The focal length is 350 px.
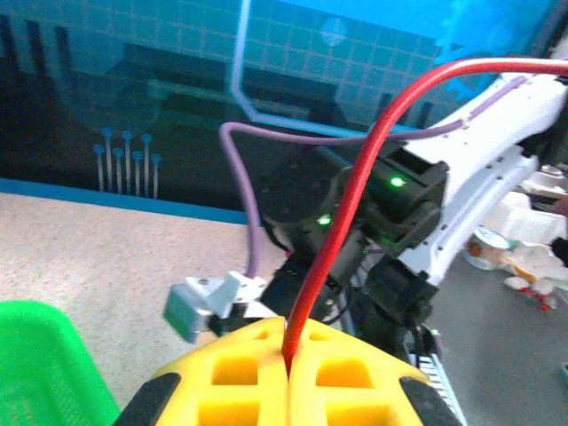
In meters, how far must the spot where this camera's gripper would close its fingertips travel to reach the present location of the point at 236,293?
0.13

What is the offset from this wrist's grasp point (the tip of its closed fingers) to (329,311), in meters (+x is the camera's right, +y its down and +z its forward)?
(0.037, 0.049, 0.197)

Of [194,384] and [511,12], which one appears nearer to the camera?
[194,384]

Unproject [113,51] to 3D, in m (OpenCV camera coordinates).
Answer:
(-0.290, -0.274, 0.581)

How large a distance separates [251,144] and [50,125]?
0.38 m

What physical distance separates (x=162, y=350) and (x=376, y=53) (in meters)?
0.59

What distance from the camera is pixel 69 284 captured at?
50.2 centimetres

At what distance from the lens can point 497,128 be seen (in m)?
0.34

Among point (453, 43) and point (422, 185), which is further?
point (453, 43)

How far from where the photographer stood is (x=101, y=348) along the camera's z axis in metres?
0.43

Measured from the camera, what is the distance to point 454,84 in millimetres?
651

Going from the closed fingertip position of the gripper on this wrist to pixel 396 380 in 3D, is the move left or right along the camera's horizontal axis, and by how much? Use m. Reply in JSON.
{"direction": "right", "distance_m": 0.019}

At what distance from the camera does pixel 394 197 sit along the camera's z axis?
28.6cm

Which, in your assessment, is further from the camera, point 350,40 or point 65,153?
point 65,153

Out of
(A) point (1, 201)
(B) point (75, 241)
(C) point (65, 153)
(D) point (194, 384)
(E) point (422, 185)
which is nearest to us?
(D) point (194, 384)

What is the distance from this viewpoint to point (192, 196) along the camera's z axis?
2.444 feet

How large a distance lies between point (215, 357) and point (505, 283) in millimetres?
823

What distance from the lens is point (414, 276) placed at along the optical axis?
1.434 feet

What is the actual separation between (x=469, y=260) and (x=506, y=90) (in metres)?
0.50

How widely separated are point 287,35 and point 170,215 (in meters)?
0.40

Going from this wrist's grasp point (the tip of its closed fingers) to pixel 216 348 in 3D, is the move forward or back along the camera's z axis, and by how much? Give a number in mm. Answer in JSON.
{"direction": "back", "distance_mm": 20}

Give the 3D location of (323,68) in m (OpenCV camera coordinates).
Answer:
(0.071, -0.259, 0.620)

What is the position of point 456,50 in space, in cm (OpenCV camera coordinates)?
(31.1, -29.3, 61.7)

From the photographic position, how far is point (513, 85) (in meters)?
0.36

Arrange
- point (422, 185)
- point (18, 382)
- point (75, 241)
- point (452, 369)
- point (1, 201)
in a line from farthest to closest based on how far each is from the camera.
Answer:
point (1, 201)
point (75, 241)
point (452, 369)
point (18, 382)
point (422, 185)

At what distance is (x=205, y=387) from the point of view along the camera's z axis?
61mm

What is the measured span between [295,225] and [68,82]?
0.59 m
